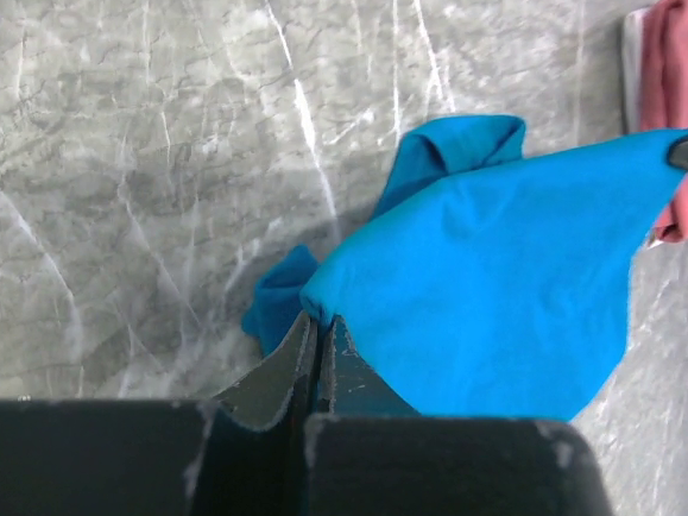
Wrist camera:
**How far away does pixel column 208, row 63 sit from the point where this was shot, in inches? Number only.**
7.7

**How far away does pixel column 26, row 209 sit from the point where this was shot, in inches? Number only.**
6.3

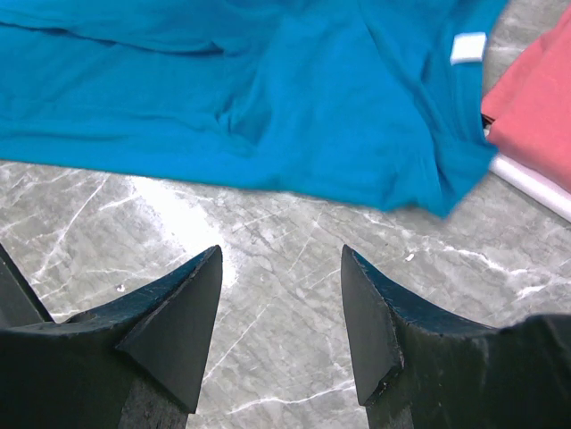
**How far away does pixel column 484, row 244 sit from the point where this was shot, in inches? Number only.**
11.0

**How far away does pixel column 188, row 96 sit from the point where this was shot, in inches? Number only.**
13.6

